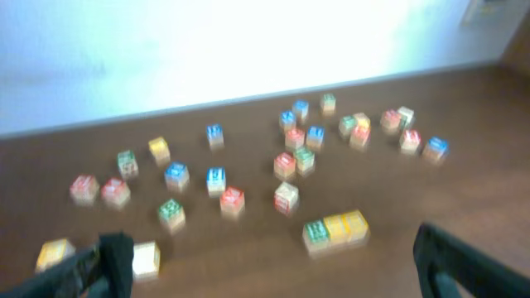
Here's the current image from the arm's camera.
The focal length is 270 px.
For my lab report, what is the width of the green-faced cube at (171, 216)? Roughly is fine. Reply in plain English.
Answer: The green-faced cube at (171, 216): about 49mm.
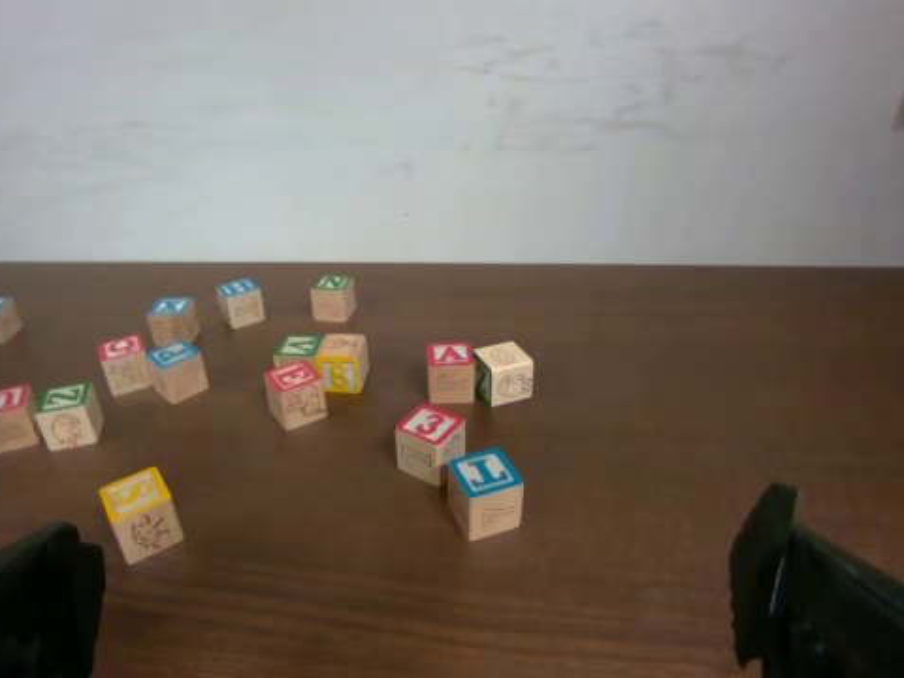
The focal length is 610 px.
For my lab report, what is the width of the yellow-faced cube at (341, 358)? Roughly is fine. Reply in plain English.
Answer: The yellow-faced cube at (341, 358): about 35mm.
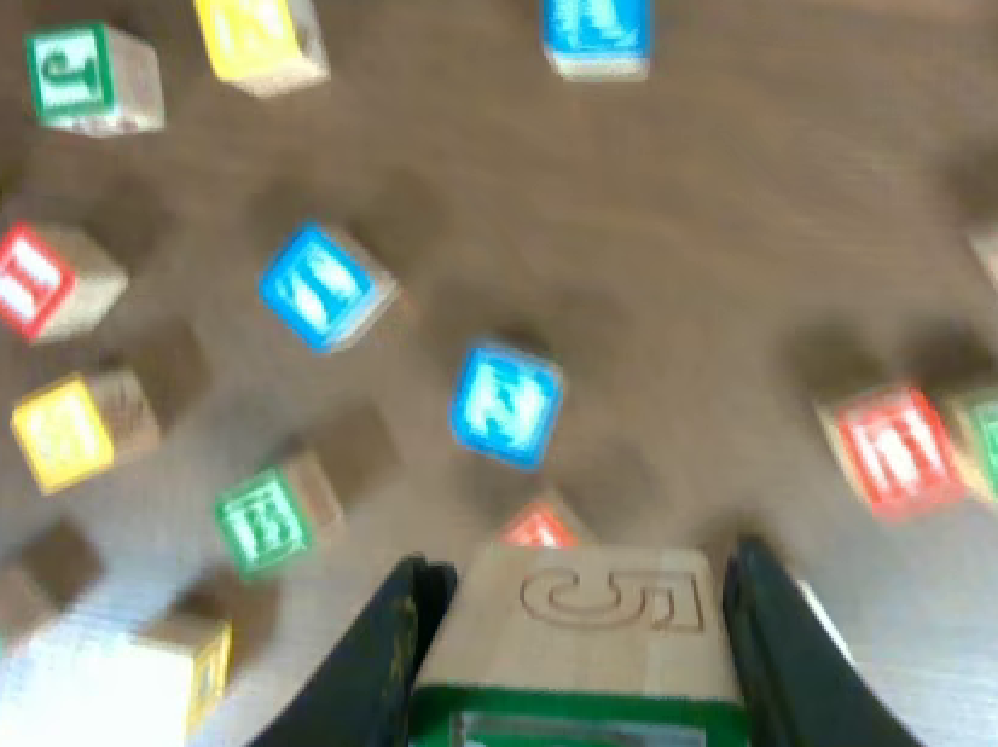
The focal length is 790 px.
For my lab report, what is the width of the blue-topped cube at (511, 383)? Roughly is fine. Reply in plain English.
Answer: The blue-topped cube at (511, 383): about 35mm.
